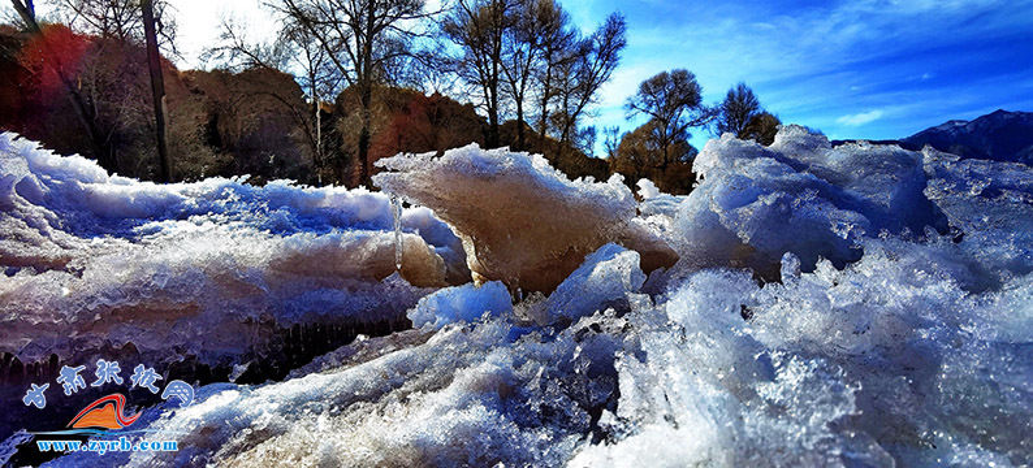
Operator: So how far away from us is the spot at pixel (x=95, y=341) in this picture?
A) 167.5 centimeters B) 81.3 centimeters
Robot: B
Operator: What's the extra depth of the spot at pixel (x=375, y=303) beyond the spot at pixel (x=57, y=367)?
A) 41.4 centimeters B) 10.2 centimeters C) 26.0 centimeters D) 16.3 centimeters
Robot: C
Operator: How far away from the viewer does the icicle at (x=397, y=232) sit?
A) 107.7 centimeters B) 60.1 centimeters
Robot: A
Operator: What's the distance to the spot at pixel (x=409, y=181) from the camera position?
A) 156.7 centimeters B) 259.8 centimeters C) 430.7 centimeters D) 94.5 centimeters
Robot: D
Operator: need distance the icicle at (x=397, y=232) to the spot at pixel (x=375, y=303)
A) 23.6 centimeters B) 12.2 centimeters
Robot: B
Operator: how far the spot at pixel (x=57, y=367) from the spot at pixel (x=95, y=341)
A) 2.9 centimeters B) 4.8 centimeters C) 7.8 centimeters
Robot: B
